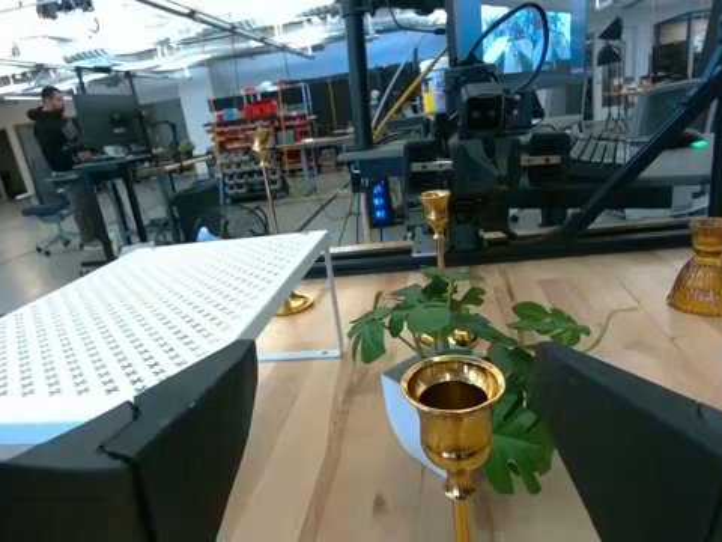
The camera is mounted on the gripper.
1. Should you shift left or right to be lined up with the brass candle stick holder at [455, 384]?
right
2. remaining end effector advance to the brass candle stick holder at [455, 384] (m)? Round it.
0.05
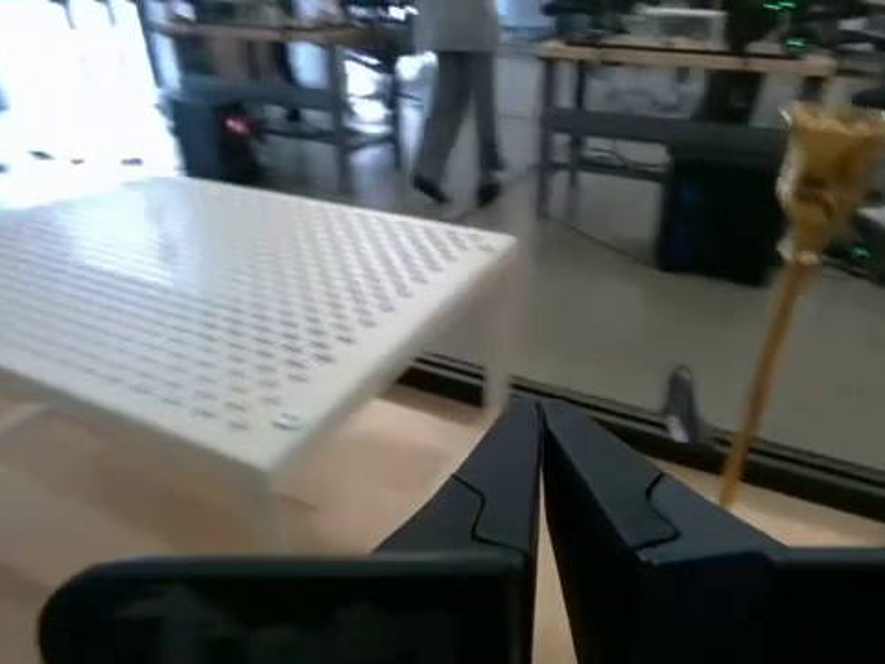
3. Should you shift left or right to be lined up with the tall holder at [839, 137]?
right
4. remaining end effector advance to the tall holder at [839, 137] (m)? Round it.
0.08
